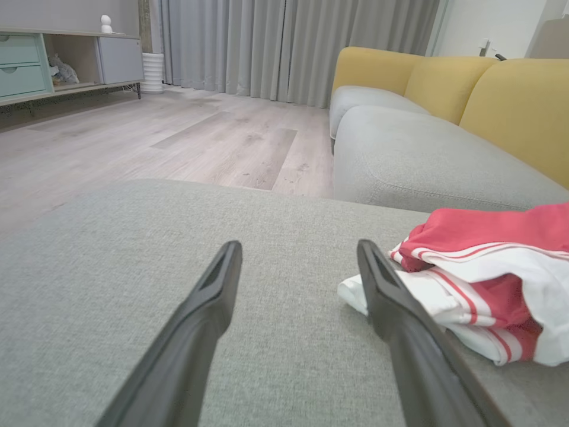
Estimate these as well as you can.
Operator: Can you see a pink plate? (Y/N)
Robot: N
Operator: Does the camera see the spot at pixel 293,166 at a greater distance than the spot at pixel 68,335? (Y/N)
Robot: Y
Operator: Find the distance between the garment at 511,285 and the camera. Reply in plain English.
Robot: The garment at 511,285 appears at a camera distance of 18.7 cm.
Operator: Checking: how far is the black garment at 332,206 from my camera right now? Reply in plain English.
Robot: This photo doesn't show any black garment.
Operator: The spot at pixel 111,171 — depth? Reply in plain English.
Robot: Relative to the camera, the spot at pixel 111,171 sits at a depth of 126.3 cm.
